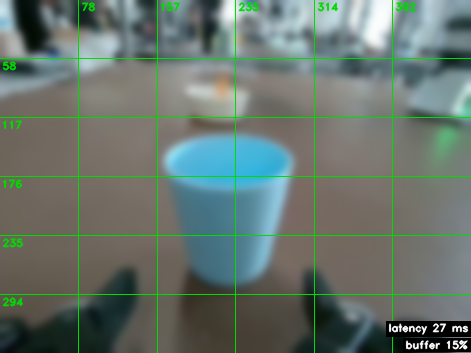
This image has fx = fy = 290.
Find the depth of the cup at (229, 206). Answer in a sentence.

The cup at (229, 206) sits 0.146 m from the camera.

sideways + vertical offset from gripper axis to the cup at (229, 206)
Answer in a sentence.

To point right at the cup at (229, 206), I need to shift 0.004 m to the right and 0.038 m up.

